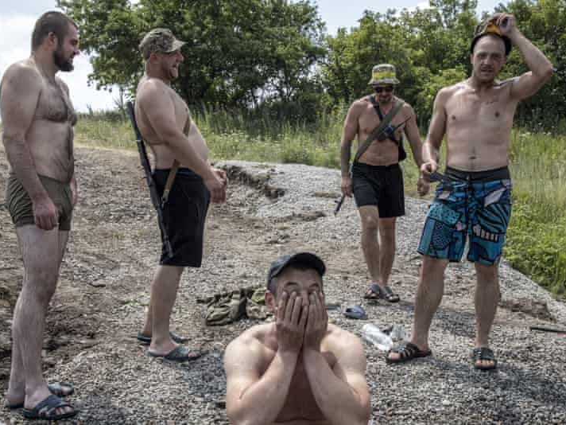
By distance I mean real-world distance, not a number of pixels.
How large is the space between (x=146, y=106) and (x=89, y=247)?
4.46 metres

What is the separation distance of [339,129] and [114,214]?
7.84 m

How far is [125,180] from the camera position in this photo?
39.7ft

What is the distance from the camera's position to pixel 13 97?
10.3ft

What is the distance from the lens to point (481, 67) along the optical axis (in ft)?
13.2

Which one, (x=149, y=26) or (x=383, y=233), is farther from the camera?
(x=149, y=26)

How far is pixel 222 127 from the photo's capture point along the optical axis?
18743mm

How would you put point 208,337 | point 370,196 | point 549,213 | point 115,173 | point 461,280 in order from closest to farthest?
point 208,337 → point 370,196 → point 461,280 → point 549,213 → point 115,173

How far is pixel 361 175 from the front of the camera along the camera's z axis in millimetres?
5835

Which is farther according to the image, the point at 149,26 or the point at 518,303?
the point at 149,26

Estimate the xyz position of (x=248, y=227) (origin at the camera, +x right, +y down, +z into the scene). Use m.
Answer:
(-0.57, 0.24, 10.07)

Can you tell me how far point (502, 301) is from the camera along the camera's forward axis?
258 inches

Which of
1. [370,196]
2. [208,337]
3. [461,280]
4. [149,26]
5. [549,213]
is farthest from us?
[149,26]

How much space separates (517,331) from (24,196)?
405 centimetres

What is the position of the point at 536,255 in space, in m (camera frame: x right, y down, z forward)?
(3.45, 0.59, 8.36)

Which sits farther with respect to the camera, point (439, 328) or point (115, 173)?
point (115, 173)

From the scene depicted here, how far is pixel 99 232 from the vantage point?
8817 millimetres

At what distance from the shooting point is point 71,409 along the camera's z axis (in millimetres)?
3292

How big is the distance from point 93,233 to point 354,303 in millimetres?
4594

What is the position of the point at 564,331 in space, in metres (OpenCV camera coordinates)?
(2.31, 0.97, 5.02)

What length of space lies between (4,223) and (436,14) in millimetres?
26076

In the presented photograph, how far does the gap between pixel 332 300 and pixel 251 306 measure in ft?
2.98

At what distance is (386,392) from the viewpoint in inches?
147
